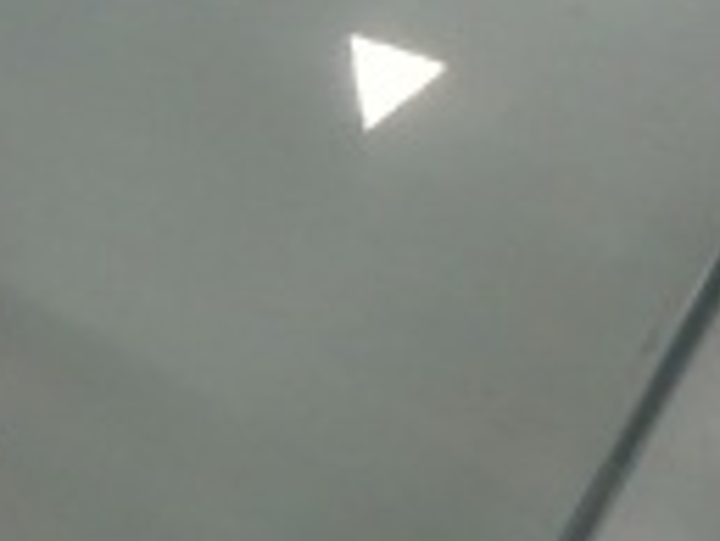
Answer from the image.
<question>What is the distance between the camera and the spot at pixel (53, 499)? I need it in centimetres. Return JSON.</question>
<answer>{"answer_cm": 13.5}</answer>
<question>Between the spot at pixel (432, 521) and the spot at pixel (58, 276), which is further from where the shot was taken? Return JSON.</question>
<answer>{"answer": "spot at pixel (58, 276)"}</answer>
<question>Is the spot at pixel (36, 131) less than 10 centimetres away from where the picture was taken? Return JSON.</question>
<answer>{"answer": false}</answer>
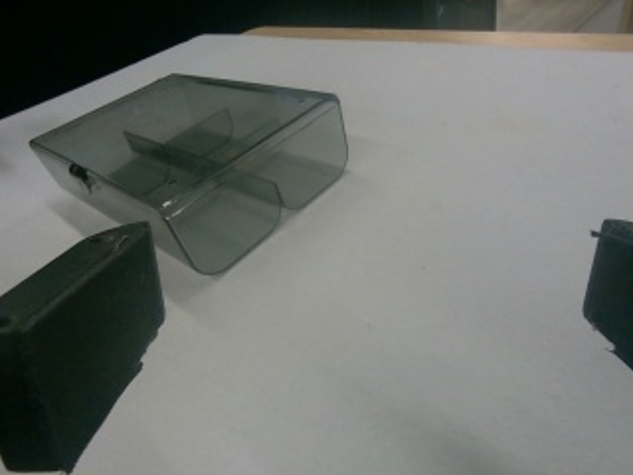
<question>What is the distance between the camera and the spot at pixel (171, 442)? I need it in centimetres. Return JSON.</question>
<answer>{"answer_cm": 15.8}</answer>
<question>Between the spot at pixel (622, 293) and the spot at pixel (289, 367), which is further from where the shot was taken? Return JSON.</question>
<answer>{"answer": "spot at pixel (289, 367)"}</answer>
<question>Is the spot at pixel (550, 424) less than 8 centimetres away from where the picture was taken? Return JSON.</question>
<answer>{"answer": false}</answer>
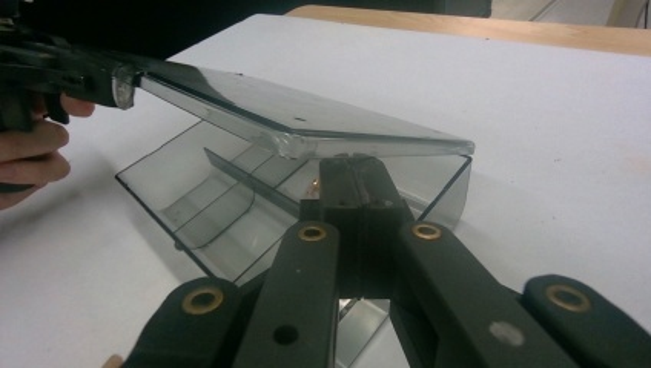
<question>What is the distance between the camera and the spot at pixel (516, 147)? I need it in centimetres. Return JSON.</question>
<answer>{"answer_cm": 22.3}</answer>
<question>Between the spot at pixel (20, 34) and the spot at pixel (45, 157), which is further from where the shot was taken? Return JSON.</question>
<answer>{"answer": "spot at pixel (45, 157)"}</answer>
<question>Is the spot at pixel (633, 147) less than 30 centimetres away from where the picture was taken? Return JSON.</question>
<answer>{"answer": true}</answer>
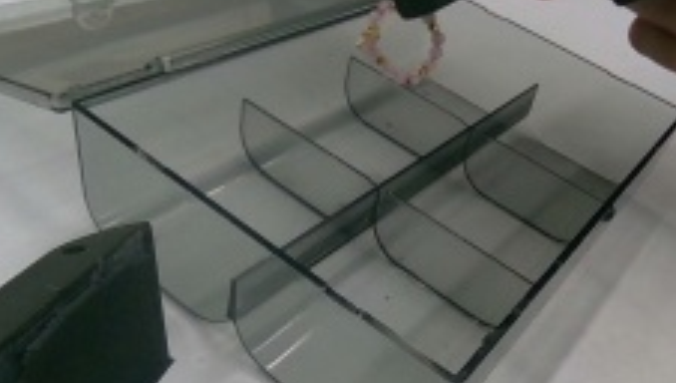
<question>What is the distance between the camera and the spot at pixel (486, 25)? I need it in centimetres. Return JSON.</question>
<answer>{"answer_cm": 28.5}</answer>
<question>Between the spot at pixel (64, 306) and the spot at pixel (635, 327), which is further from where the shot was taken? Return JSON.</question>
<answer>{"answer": "spot at pixel (635, 327)"}</answer>
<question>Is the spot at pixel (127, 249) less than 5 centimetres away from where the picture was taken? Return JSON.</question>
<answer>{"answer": false}</answer>
